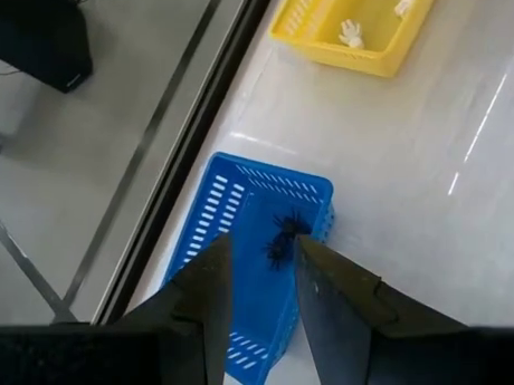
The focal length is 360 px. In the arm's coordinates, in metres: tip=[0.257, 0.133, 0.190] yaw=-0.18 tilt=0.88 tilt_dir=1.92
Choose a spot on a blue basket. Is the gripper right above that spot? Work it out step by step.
Blue basket: at (251, 191)
Where the gripper would land: (383, 297)
Gap right in the image ≈ -0.102 m
Gap up in the image ≈ 0.101 m
Image right, in the arm's axes = (cos(yaw), sin(yaw)) = (cos(-0.18), sin(-0.18)) = (0.984, -0.179)
Image up, in the arm's axes = (-sin(yaw), cos(yaw)) = (0.179, 0.984)
Move = gap right * image right + gap up * image up = -0.102 * (0.984, -0.179) + 0.101 * (0.179, 0.984) = (-0.082, 0.118) m
Target = tip + move = (0.257, 0.133) + (-0.082, 0.118) = (0.175, 0.251) m
Length of the move = sqrt((-0.082)^2 + 0.118^2) = 0.144 m
Lined up (within 0.02 m)? 0.144 >= 0.02, so no
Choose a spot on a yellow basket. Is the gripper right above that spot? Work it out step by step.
Yellow basket: at (321, 5)
Where the gripper would land: (383, 297)
Gap right in the image ≈ -0.011 m
Gap up in the image ≈ 0.264 m
Image right, in the arm's axes = (cos(yaw), sin(yaw)) = (cos(-0.18), sin(-0.18)) = (0.984, -0.179)
Image up, in the arm's axes = (-sin(yaw), cos(yaw)) = (0.179, 0.984)
Move = gap right * image right + gap up * image up = -0.011 * (0.984, -0.179) + 0.264 * (0.179, 0.984) = (0.036, 0.262) m
Target = tip + move = (0.257, 0.133) + (0.036, 0.262) = (0.293, 0.395) m
Length of the move = sqrt(0.036^2 + 0.262^2) = 0.264 m
Lined up (within 0.02 m)? 0.264 >= 0.02, so no
